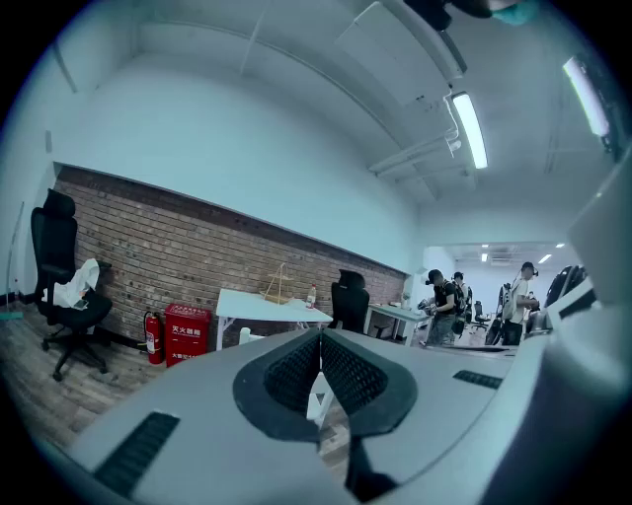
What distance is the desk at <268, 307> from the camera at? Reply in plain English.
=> Its depth is about 1.03 m.
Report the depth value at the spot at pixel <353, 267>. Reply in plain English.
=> About 2.03 m from the camera.
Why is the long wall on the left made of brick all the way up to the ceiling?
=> It isn't; only the lower part of that wall has a brick look, and the upper part is plain and pale.
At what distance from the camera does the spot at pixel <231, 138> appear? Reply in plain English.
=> 1.03 m.
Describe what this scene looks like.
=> This is a wide fisheye view of an office or workshop room, with dark gripper fingers in the foreground. Office chairs and pale tables stand along the wall on the left and in the middle, and a few people are standing in the background on the right. Bright tube lights hang from the ceiling.
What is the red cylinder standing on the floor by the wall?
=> It is a fire extinguisher.
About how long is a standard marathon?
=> A standard marathon is about 42.2 kilometres, or 26.2 miles.
